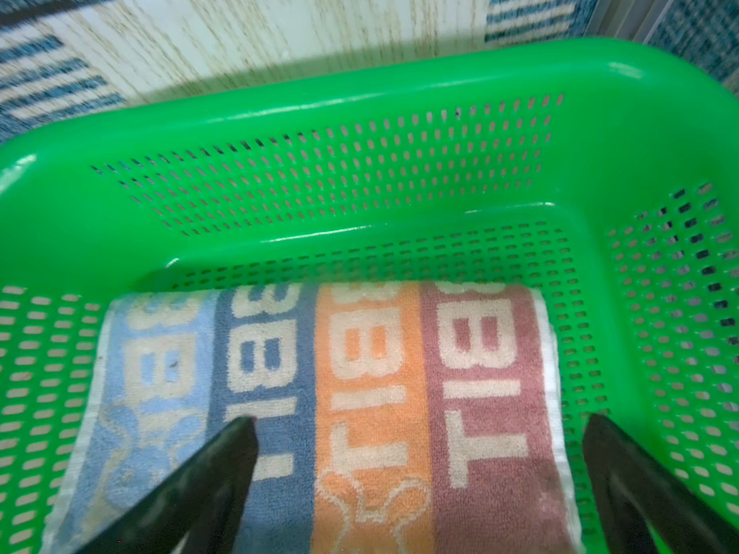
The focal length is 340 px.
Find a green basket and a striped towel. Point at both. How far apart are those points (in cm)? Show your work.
Green basket: pixel (307, 121), depth ≈ 16.6 cm
Striped towel: pixel (370, 357), depth ≈ 18.9 cm
Difference in the image plane ≈ 11.8 cm
Depth difference = 18.9 − 16.6 = 2.3 cm
Straight-line distance = √(difference in the image plane² + depth difference²) = √(11.8² + 2.3²) = 12.0 cm
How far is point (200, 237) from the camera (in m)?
0.231
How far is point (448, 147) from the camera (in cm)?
18.8
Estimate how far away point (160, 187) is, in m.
0.193
